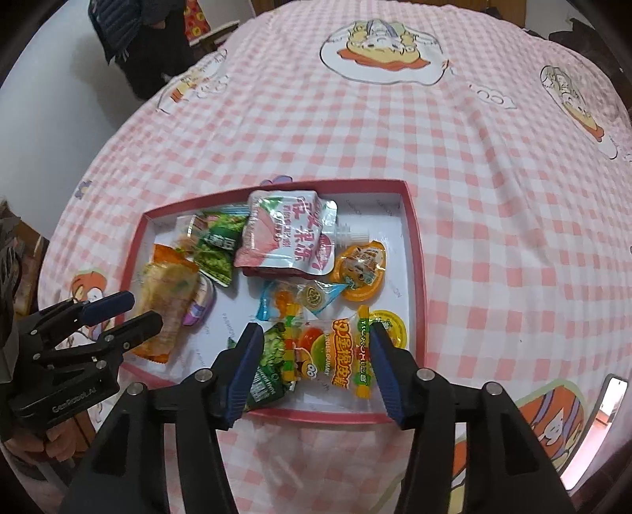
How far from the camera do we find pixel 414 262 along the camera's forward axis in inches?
6.45

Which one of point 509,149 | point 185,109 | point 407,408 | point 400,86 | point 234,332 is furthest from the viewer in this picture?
point 185,109

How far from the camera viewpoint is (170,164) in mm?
288

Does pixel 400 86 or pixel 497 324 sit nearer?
pixel 497 324

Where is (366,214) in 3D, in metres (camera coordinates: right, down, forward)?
(0.043, -0.044, 0.204)

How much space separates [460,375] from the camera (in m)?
0.14

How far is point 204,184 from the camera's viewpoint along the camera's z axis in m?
0.26

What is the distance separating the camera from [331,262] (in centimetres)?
17.7

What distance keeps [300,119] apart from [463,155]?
21.7 cm

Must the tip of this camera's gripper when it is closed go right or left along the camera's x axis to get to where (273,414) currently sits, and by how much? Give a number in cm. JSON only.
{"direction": "left", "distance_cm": 3.0}

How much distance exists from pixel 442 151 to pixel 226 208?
236 millimetres

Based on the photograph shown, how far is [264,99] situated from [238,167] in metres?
0.16

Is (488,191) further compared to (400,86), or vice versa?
(400,86)

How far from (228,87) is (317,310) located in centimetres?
47.1

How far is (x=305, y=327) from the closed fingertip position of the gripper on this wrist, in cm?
2.8

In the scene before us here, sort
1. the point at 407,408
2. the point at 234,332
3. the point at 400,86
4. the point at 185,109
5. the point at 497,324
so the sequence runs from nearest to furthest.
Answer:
1. the point at 407,408
2. the point at 497,324
3. the point at 234,332
4. the point at 400,86
5. the point at 185,109

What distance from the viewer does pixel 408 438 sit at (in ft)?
0.45

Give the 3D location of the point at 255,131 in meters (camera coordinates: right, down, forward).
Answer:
(-0.085, -0.185, 0.290)

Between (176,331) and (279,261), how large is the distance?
0.12 m

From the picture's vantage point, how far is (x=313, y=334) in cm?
15.2

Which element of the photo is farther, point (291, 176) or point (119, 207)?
point (119, 207)

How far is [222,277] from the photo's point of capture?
18.9 centimetres

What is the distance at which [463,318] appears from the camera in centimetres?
15.4

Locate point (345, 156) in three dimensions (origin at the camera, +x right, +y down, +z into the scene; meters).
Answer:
(0.031, -0.120, 0.247)

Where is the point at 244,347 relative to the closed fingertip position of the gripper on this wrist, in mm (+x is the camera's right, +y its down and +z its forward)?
(-31, -3, -36)

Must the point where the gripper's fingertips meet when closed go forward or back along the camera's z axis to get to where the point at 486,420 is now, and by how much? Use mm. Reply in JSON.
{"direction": "back", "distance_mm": 80}

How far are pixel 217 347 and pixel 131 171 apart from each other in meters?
0.40
